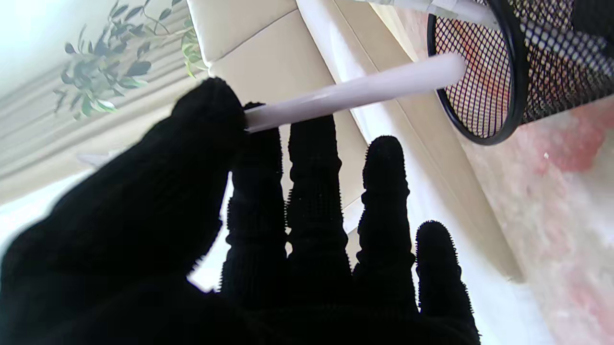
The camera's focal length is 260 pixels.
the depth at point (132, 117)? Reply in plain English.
Somewhere near 52.6 cm.
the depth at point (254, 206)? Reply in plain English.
Somewhere near 10.7 cm.
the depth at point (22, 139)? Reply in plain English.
Somewhere near 55.0 cm.
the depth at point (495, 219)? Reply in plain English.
Somewhere near 39.5 cm.
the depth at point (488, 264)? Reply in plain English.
Somewhere near 38.1 cm.
